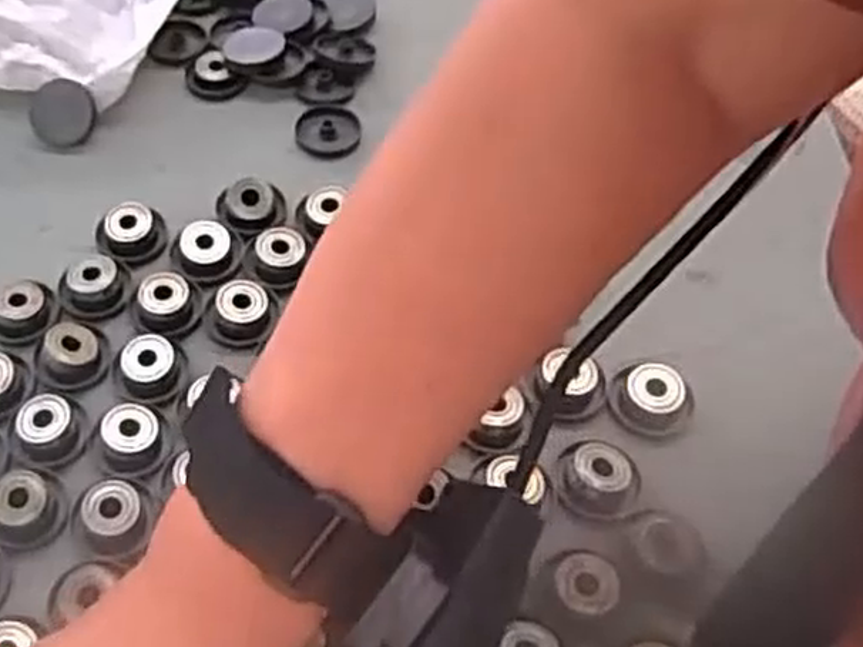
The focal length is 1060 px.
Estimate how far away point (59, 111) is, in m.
0.52
